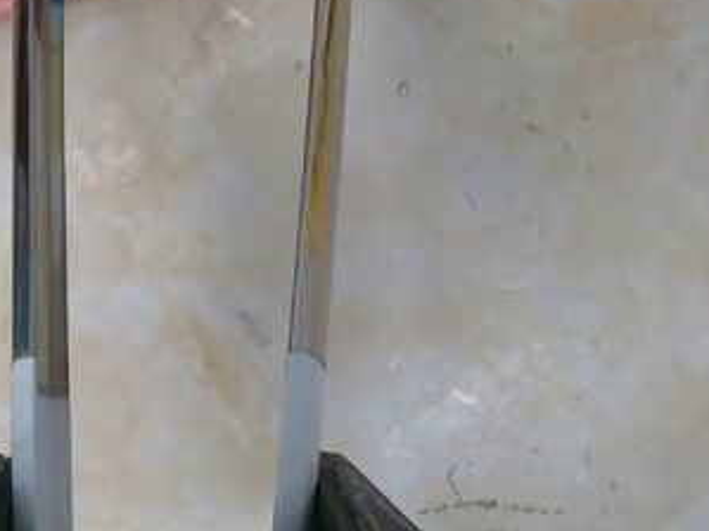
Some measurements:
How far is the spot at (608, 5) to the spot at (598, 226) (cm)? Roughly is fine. About 5 cm.
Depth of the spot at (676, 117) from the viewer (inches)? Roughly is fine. About 9 in.
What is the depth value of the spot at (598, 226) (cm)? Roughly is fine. About 23 cm.
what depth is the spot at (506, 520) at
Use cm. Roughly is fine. About 24 cm.
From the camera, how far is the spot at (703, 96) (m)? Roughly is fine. About 0.23 m.
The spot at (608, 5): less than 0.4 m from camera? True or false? True.
